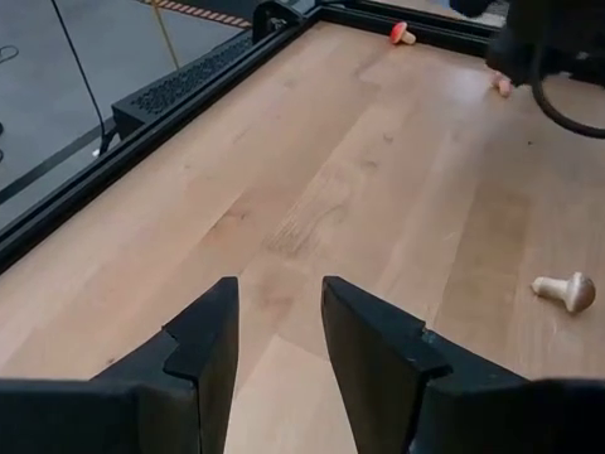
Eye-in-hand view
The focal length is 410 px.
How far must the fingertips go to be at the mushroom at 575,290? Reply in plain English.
Roughly 0.288 m.
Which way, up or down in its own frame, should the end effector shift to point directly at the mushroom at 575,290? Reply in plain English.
It's down.
